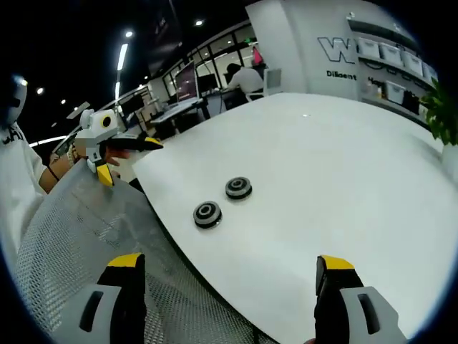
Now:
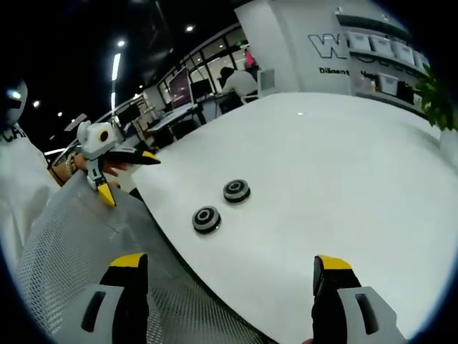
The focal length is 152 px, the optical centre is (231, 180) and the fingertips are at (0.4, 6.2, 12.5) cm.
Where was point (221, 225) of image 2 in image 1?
[222, 220]
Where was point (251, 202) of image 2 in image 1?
[253, 200]
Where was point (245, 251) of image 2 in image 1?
[246, 251]
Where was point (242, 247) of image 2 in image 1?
[242, 246]
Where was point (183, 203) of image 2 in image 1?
[184, 198]
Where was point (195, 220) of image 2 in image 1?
[196, 214]
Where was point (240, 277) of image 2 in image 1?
[238, 277]
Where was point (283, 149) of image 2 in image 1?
[287, 150]
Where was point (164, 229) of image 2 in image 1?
[164, 222]
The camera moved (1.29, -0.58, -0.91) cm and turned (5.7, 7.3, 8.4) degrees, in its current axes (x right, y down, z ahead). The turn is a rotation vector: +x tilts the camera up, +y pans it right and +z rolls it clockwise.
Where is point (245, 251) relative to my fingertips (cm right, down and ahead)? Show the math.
Match in image 1: (246, 251)
Lens distortion: too large to triangulate
Estimated depth ≈ 17.5 cm
Right of the camera ≈ 1.8 cm
Down from the camera ≈ 8.9 cm
From the fingertips = (right, down, depth) − fingertips = (1.8, 8.9, 17.5) − (0.4, 6.2, 12.5) = (1.4, 2.7, 5.0) cm
Between the fingers? no
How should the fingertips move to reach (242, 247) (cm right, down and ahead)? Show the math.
Match in image 1: (242, 246)
Lens distortion: too large to triangulate
Estimated depth ≈ 18.0 cm
Right of the camera ≈ 1.4 cm
Down from the camera ≈ 8.5 cm
From the fingertips = (right, down, depth) − fingertips = (1.4, 8.5, 18.0) − (0.4, 6.2, 12.5) = (1.0, 2.3, 5.5) cm
Between the fingers? no
